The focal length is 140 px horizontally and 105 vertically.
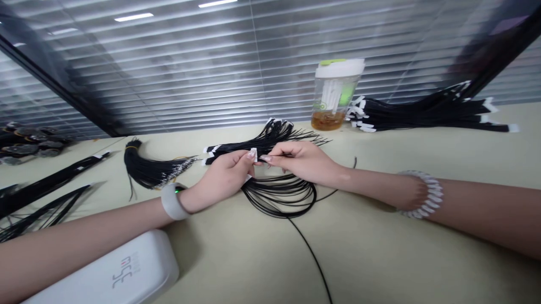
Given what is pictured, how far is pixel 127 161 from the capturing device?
0.300 m

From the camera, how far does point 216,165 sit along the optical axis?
18.3 cm

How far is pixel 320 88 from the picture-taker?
31.0cm

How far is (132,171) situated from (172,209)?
0.736 feet

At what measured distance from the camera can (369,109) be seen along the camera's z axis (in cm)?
33.4

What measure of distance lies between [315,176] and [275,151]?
0.230 feet

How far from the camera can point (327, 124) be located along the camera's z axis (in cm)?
36.9

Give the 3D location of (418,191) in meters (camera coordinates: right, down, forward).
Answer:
(0.144, 0.051, 0.147)

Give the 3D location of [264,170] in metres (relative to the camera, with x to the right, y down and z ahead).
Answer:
(-0.012, 0.044, 0.251)

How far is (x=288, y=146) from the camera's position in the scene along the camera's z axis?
0.199m

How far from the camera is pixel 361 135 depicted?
32.9cm

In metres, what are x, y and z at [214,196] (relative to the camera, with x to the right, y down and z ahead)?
(-0.069, 0.074, 0.169)

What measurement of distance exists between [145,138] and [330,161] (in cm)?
54.1

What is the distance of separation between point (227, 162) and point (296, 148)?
0.324 ft

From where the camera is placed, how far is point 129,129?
0.479 m

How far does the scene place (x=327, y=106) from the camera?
32.2cm
